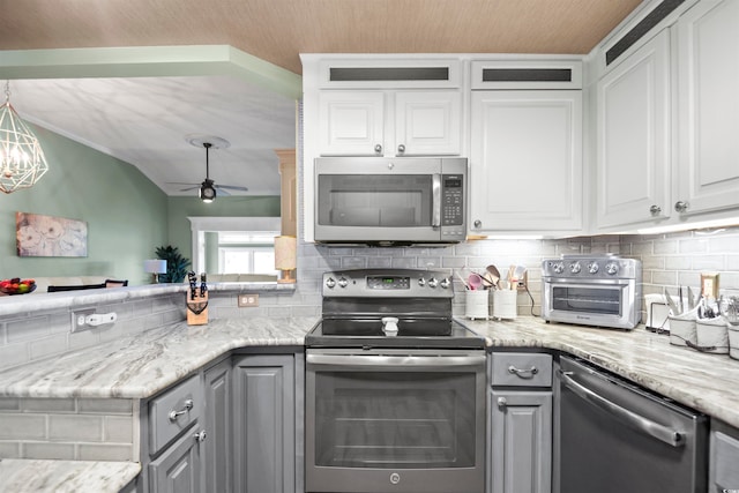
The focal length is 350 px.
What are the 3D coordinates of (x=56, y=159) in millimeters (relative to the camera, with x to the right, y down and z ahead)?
(-3824, -1056, 4219)

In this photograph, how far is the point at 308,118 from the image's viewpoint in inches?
69.4

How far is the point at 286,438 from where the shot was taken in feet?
4.95

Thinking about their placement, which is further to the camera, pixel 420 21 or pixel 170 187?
pixel 170 187

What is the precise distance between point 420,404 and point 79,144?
5.48m

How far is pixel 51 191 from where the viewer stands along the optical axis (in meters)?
4.16

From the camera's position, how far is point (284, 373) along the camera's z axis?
4.96 ft

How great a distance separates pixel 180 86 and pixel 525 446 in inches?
143

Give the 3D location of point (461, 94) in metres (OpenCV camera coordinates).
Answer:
(0.47, -0.78, 1.78)

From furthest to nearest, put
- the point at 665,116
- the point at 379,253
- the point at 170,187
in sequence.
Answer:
the point at 170,187
the point at 379,253
the point at 665,116

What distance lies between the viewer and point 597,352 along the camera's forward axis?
4.06 feet

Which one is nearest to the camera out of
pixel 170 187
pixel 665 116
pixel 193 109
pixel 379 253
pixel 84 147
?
pixel 665 116

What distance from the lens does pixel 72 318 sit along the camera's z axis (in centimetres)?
126

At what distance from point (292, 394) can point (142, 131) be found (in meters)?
4.33

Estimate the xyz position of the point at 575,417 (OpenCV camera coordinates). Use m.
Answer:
(0.78, 0.64, 1.30)

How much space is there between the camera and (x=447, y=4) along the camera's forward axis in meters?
1.44

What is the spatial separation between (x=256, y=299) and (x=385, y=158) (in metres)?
1.11

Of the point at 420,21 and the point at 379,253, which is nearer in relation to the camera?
the point at 420,21

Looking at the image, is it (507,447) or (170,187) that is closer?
(507,447)

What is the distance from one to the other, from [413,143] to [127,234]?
18.4 ft

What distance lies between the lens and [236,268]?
29.3 ft

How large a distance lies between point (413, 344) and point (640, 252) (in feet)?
4.35

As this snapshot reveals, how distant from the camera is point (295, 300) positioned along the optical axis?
2074 millimetres
